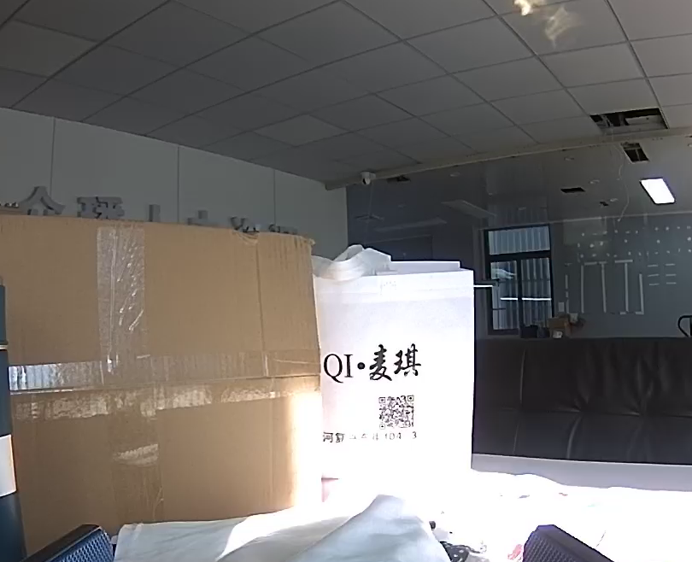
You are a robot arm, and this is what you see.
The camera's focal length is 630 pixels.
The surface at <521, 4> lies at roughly 307 centimeters from the camera.
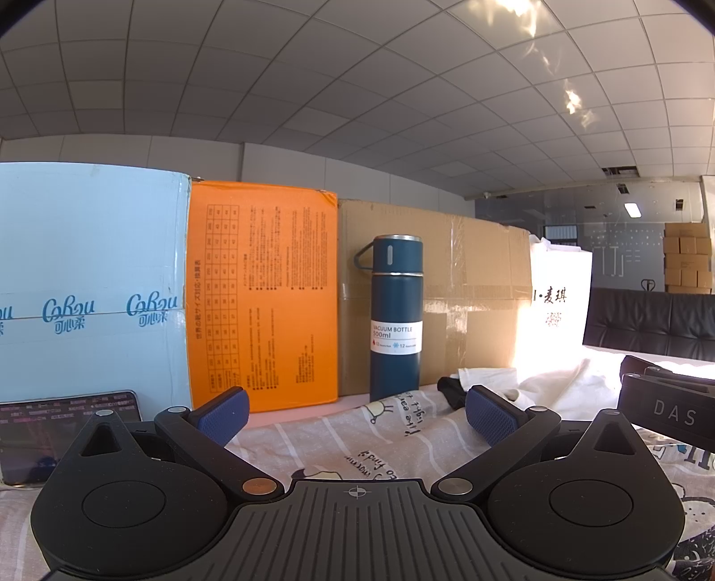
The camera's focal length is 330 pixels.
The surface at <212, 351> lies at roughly 37 centimeters from the camera.
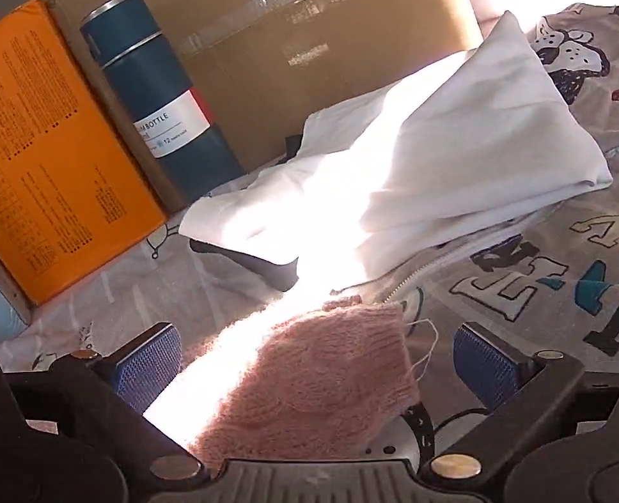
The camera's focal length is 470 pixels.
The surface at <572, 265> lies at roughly 18 centimeters from the camera.
